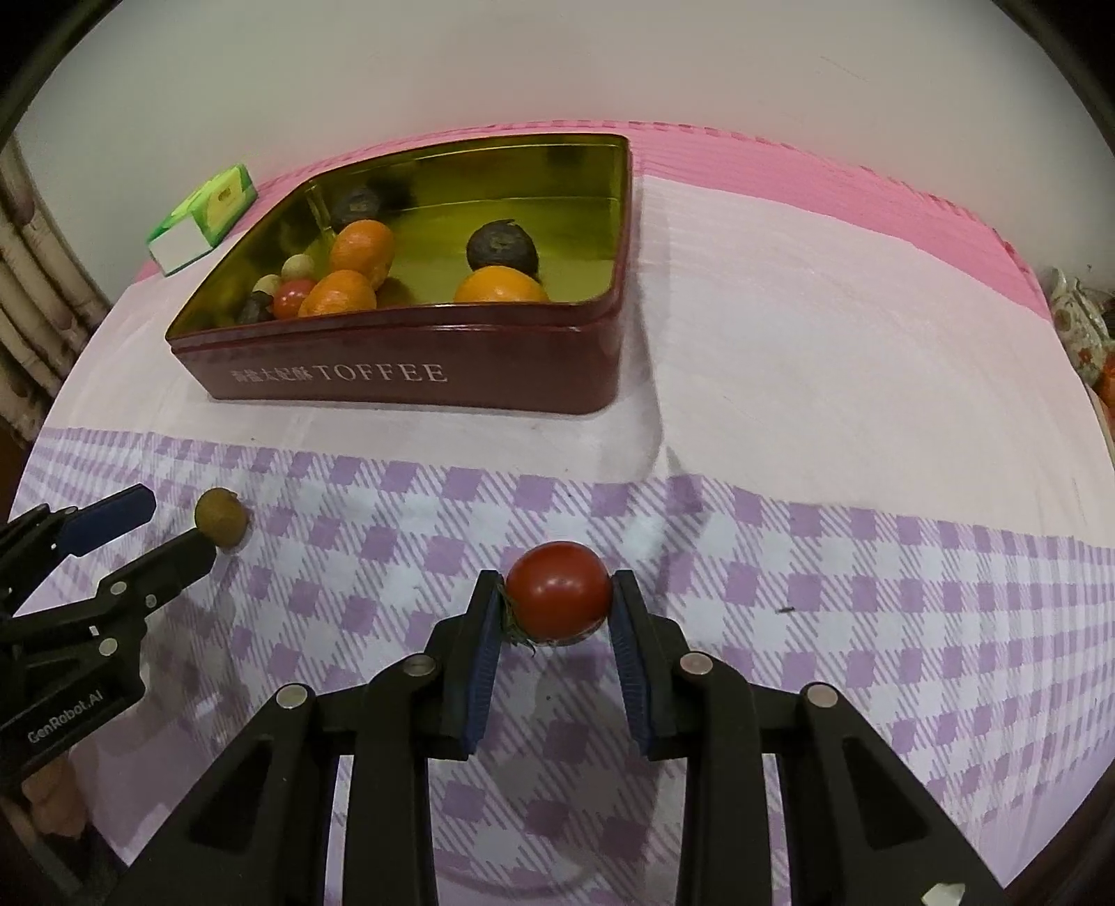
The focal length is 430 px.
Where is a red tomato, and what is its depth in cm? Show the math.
Pixel: (559, 591)
Endpoints: (504, 597), (611, 590)
Size in the image = sqrt((611 - 504)**2 + (597 - 590)**2) = 107 px
Physical size ~ 2.9 cm
Distance = focal length * physical size / size in the image = 430 * 2.9 / 107 = 11.7 cm
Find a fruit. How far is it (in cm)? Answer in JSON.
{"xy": [221, 518], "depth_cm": 13.3}
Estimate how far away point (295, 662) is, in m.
0.122
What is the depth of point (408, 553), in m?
0.139
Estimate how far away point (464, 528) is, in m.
0.142
